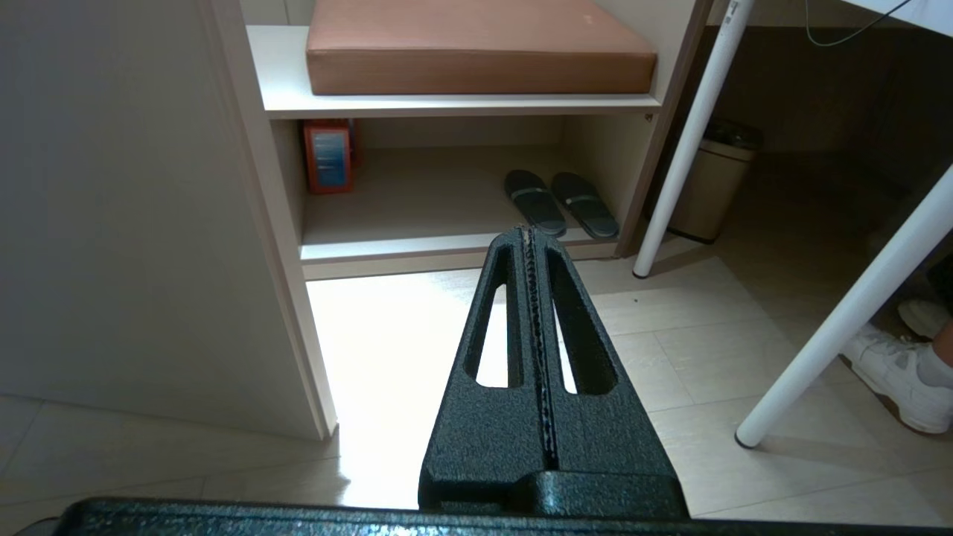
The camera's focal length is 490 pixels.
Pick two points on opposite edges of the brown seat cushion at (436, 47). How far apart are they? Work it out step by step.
True size ≈ 68.1 cm
Edges: (307, 47), (651, 47)
Size in the image = 651 - 307 = 344 px
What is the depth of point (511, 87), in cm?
95.9
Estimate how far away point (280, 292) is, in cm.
59.8
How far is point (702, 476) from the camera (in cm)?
87.0
